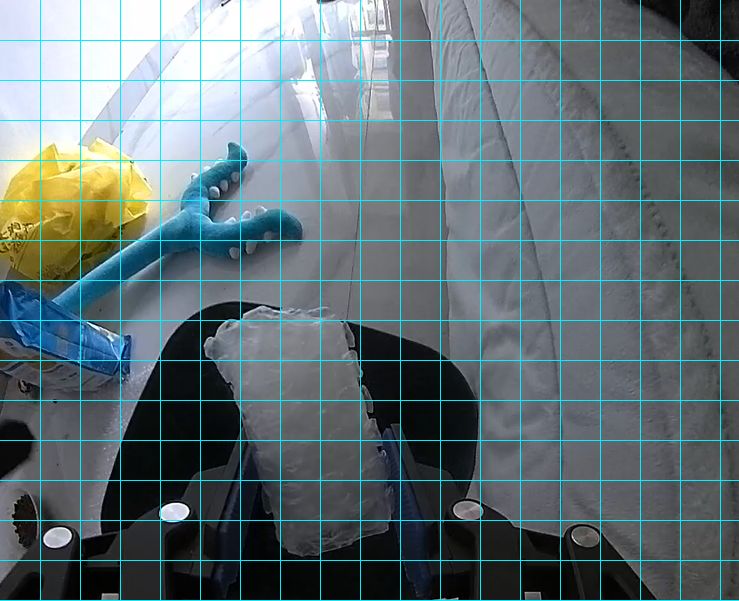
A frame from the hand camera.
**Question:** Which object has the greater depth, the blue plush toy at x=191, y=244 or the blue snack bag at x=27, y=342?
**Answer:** The blue plush toy

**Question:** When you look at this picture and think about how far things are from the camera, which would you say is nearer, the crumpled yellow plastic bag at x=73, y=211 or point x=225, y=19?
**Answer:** The crumpled yellow plastic bag at x=73, y=211

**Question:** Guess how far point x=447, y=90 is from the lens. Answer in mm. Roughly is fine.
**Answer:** 347 mm

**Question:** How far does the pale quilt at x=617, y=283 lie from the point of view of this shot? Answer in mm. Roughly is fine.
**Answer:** 109 mm

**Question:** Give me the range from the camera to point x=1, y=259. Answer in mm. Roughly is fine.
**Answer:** 566 mm

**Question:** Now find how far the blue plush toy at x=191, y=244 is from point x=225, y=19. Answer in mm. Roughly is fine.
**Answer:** 1184 mm

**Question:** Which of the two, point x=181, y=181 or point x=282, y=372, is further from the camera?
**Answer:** Point x=181, y=181

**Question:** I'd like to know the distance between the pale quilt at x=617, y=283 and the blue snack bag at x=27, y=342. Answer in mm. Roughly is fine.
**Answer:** 540 mm

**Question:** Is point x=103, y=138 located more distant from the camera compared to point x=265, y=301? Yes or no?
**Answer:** Yes

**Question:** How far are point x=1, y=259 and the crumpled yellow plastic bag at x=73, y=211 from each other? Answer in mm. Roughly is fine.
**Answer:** 223 mm

